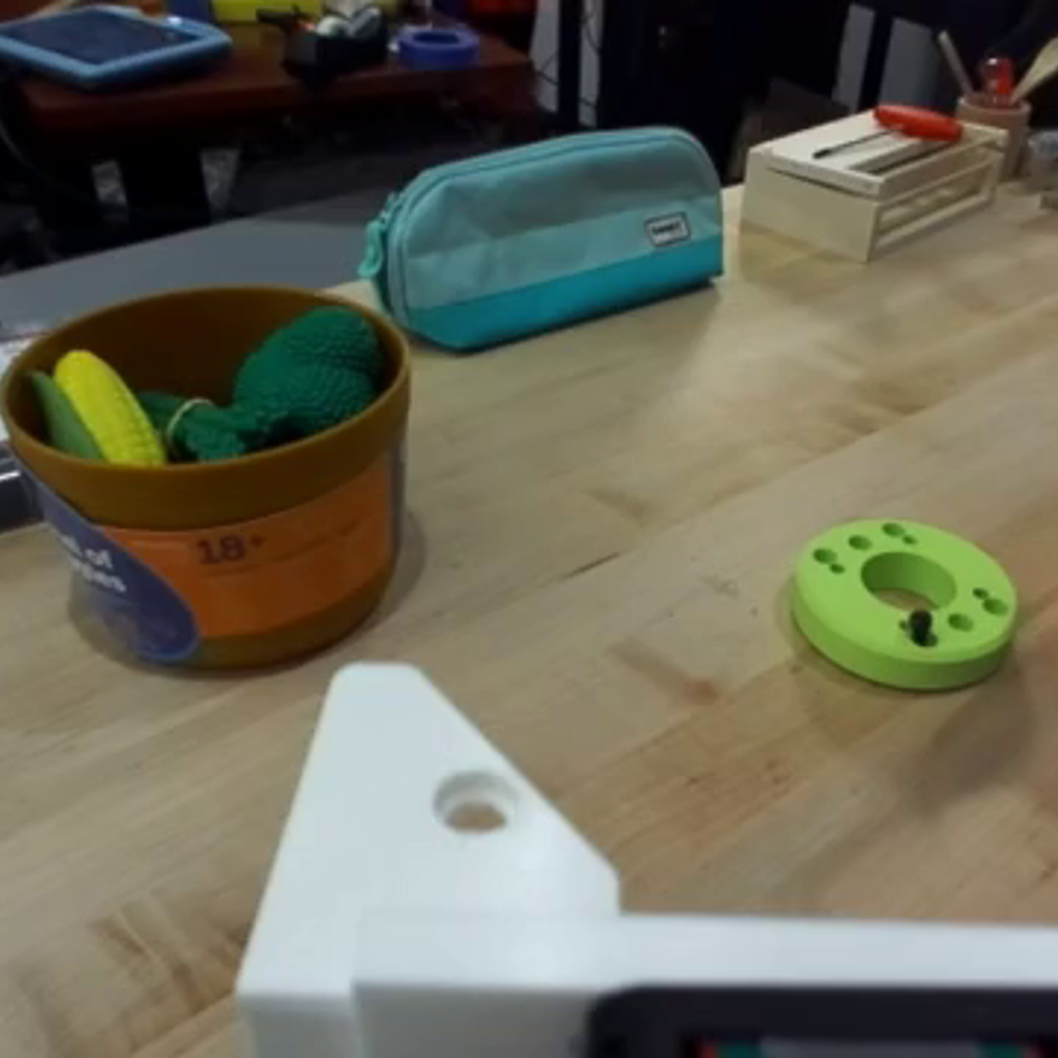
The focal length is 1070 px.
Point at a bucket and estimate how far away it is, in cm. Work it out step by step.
Location: (230, 553)
Opposite edges: (30, 477), (401, 477)
Span in pixels = 401 - 30 = 371 px
Actual span ≈ 12.0 cm
Distance = focal length · actual span / span in pixels = 1070 · 12.0 / 371 = 34.6 cm
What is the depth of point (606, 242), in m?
0.62
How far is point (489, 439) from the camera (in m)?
0.53
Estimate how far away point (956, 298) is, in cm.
69.5
